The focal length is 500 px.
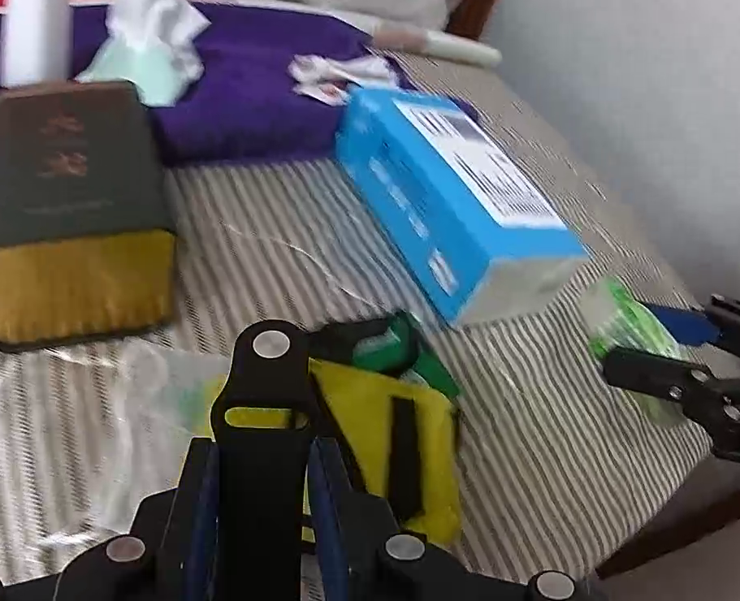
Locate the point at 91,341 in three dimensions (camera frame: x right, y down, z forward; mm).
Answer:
(-115, 17, 185)

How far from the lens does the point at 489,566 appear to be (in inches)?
7.56

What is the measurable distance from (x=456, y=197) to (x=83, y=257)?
6.95 inches

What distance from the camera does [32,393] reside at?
16.0cm

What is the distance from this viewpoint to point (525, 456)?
0.784ft

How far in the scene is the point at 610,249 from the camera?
16.92 inches

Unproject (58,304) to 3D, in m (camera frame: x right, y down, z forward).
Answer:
(-0.115, 0.000, 0.160)

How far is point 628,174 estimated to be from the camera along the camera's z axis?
2.100 feet

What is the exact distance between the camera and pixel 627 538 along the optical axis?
0.23m

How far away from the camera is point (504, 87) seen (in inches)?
24.88

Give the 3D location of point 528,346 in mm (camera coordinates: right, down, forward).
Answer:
(96, 26, 289)

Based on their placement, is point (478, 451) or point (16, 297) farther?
point (478, 451)

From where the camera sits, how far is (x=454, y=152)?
0.914 ft

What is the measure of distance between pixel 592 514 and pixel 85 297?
265 mm

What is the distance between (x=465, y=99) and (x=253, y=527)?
526 mm

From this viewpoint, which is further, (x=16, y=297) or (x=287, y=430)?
(x=16, y=297)

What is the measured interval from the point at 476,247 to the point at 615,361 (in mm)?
85

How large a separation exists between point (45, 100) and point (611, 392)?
0.36 metres

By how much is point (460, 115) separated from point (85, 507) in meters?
0.31

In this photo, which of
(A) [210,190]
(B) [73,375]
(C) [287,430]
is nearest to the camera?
(C) [287,430]

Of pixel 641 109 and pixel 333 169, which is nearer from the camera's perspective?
pixel 333 169

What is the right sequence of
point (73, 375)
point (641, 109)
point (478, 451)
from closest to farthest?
point (73, 375)
point (478, 451)
point (641, 109)

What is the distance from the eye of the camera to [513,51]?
74.4 centimetres
